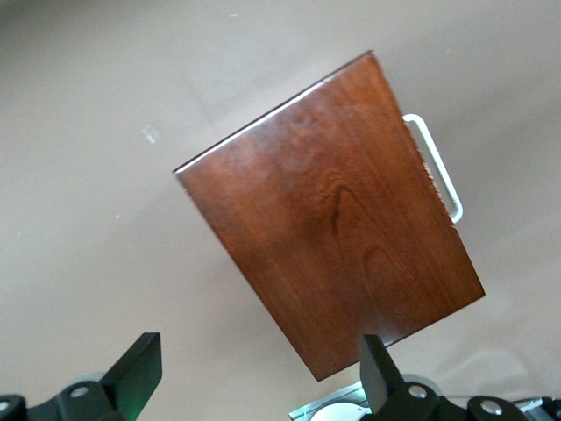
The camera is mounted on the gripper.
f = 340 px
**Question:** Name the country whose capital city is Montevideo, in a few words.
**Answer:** Uruguay

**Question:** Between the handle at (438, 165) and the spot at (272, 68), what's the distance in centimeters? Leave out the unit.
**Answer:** 29.9

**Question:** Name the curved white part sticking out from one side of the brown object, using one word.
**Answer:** Handle

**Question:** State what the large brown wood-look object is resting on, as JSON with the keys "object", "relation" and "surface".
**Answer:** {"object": "brown wood-look object", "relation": "on", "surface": "pale glossy surface"}

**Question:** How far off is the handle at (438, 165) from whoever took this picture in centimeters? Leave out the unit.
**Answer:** 48.2

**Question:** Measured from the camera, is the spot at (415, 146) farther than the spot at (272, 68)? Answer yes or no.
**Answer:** No.

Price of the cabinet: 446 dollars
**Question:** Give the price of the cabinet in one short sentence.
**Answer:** The cabinet costs 446 dollars.

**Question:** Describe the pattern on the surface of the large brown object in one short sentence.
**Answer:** It has a dark, streaky wood-grain pattern with curved lines.

